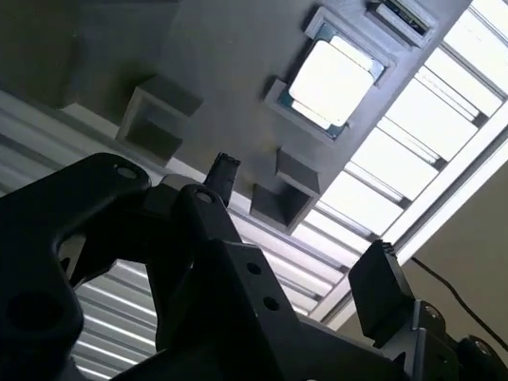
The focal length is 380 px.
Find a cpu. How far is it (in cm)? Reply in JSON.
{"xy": [331, 84], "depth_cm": 23.0}
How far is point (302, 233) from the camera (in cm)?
31.2
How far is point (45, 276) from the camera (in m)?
0.061
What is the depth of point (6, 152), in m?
0.272
